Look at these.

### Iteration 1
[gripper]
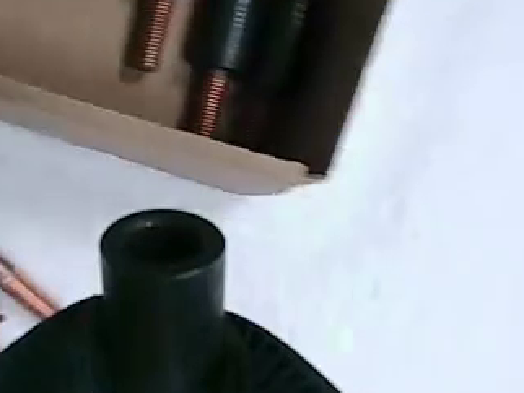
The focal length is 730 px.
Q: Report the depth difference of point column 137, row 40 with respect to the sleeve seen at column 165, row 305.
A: 15.0 cm.
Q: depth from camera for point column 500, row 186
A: 29.9 cm.
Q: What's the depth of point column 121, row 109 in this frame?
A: 26.5 cm.
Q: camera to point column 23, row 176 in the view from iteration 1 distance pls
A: 25.7 cm.

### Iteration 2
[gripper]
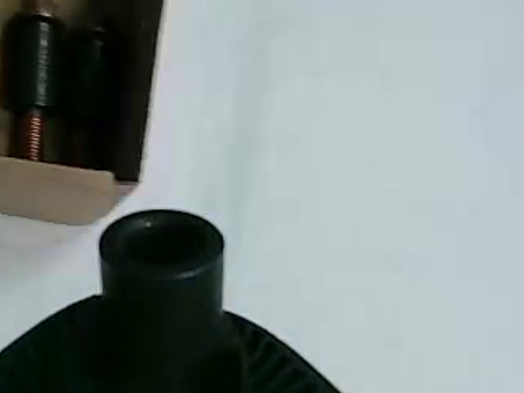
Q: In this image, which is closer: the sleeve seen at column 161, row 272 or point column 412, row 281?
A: The sleeve seen at column 161, row 272.
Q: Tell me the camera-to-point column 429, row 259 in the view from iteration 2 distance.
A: 32.7 cm.

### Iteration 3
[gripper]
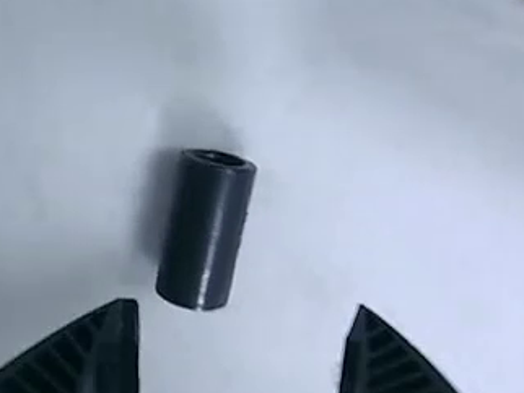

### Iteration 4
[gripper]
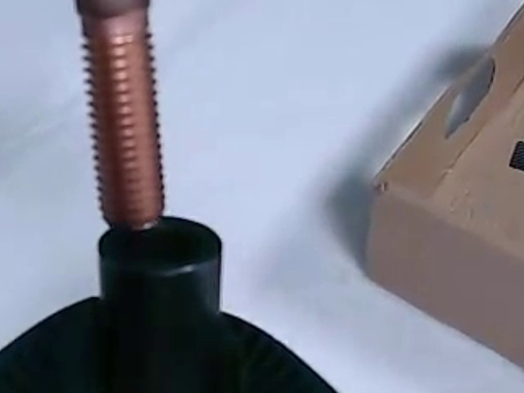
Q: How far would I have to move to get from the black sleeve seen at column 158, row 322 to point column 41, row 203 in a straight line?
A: 26.3 cm.
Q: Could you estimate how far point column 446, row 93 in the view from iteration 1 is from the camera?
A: 29.7 cm.
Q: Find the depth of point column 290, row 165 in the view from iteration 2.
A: 31.7 cm.

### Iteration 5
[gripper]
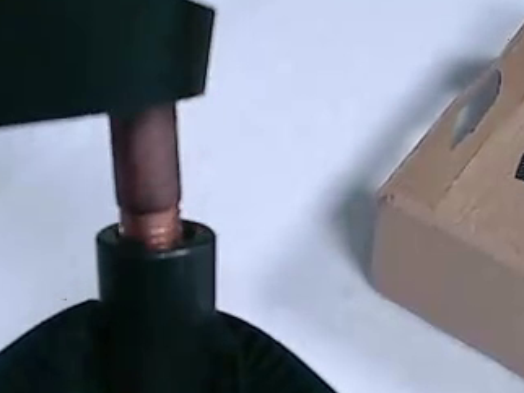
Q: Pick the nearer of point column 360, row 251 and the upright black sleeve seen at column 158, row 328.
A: The upright black sleeve seen at column 158, row 328.
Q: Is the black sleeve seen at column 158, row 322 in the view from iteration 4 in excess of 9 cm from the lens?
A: Yep.
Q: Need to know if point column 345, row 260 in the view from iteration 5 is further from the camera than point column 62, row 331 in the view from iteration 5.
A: Yep.
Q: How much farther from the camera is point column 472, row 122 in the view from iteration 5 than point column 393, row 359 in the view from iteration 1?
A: 7.5 cm.
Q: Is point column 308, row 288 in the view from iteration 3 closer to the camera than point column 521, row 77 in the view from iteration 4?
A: Yep.
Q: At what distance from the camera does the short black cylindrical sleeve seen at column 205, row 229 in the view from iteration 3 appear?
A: 15.8 cm.
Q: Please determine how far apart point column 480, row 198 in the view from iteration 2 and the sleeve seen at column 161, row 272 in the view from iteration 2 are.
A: 25.5 cm.
